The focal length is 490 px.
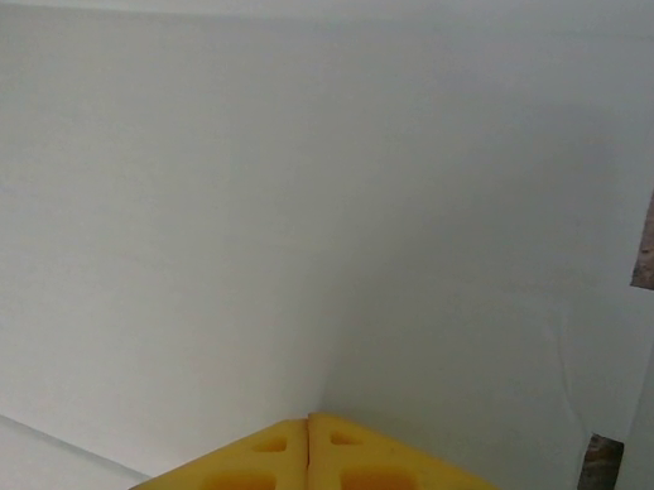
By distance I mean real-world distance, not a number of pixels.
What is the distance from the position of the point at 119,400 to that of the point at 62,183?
0.172 ft

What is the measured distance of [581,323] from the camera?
0.083 m

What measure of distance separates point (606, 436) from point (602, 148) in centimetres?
4.7

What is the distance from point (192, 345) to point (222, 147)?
0.139ft

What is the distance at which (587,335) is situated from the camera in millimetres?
83

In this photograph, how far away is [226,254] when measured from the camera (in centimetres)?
10.1

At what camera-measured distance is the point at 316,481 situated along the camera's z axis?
0.067 m

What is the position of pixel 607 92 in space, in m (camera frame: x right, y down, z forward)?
(0.045, -0.025, 0.082)

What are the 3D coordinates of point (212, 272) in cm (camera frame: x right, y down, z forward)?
(-2.4, 0.6, 10.2)

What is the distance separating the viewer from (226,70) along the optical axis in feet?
0.329

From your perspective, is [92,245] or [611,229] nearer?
[611,229]

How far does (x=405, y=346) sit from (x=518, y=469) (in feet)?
0.093

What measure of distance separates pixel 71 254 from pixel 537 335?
0.100m

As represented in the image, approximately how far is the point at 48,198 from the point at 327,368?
77 mm

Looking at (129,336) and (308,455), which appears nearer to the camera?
(308,455)

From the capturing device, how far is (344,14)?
0.306ft

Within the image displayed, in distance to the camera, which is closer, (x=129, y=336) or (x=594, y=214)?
(x=594, y=214)

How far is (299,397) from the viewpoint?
0.097 metres

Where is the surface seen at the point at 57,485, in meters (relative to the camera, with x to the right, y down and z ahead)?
(-0.066, 0.059, 0.115)

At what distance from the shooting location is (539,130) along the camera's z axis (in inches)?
3.33

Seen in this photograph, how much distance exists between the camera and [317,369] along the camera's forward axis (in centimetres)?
9.6
